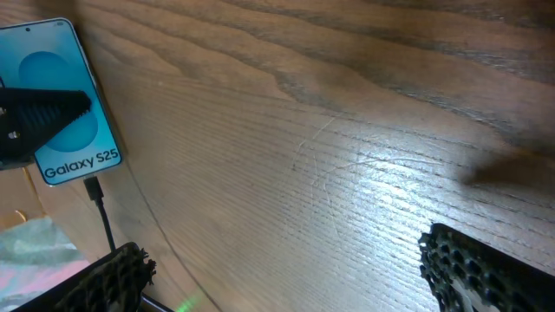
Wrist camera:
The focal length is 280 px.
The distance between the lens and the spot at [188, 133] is 20.4 cm.
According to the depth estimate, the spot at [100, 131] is 26.9 cm from the camera.
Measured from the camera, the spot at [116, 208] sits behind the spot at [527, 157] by 27.1 cm.
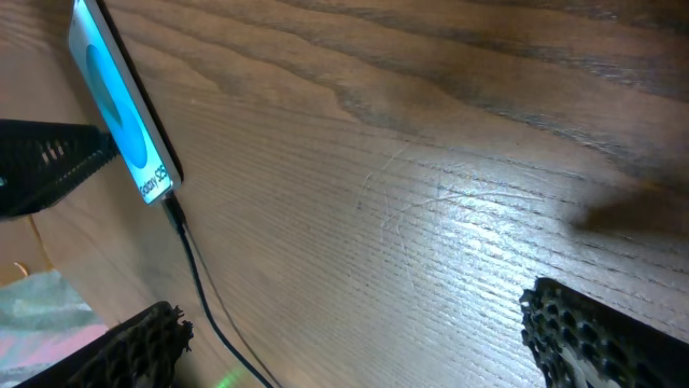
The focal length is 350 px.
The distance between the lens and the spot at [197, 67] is 19.1 cm.
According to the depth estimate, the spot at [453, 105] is 11.3 cm from the camera.
